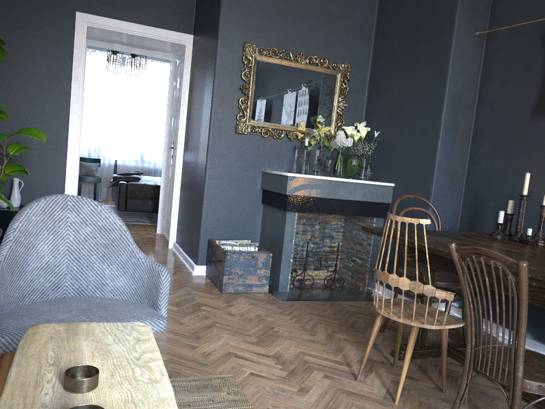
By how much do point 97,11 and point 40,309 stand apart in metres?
3.82

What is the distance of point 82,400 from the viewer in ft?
2.88

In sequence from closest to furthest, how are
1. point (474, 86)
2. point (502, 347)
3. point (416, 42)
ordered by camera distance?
point (502, 347)
point (474, 86)
point (416, 42)

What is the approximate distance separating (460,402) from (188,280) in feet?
8.39

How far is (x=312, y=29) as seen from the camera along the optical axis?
4.24 metres

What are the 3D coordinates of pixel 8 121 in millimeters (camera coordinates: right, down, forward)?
(-2500, -859, 4464)

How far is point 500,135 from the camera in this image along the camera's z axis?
3.40 meters

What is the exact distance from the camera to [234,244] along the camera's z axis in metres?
3.92

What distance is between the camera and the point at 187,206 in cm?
467

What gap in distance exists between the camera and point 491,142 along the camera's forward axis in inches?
137

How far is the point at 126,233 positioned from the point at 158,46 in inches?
159

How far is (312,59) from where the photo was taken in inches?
166

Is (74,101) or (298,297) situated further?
(74,101)

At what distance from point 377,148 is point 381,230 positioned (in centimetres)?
186

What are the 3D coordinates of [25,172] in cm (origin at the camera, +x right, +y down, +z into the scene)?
(-185, -29, 354)

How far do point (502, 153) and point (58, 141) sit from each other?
13.0ft

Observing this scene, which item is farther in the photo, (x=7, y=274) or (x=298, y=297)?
(x=298, y=297)

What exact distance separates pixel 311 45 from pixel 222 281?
2.26m

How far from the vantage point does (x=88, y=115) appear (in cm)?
885

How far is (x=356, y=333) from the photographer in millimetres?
3043

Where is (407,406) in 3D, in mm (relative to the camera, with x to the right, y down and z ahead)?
(615, 880, 2142)

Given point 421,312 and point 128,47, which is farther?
point 128,47

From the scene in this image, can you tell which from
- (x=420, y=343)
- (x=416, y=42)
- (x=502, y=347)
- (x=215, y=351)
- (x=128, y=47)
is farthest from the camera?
(x=128, y=47)
